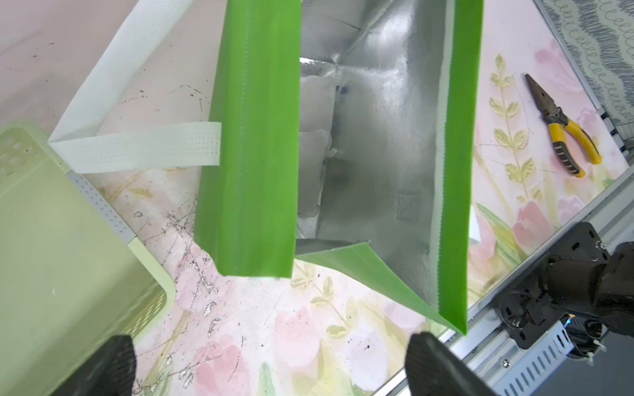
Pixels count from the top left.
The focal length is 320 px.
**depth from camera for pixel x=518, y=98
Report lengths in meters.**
That's 0.527 meters.

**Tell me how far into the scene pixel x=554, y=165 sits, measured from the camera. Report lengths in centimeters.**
Roughly 53.7 centimeters from the viewpoint.

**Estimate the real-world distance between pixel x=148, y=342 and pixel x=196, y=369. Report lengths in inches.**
That's roughly 2.4 inches.

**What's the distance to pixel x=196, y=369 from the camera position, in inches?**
It's 14.3 inches away.

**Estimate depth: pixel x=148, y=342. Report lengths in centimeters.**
About 34.8 centimeters from the camera.

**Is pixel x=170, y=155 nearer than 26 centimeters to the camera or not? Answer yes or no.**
Yes

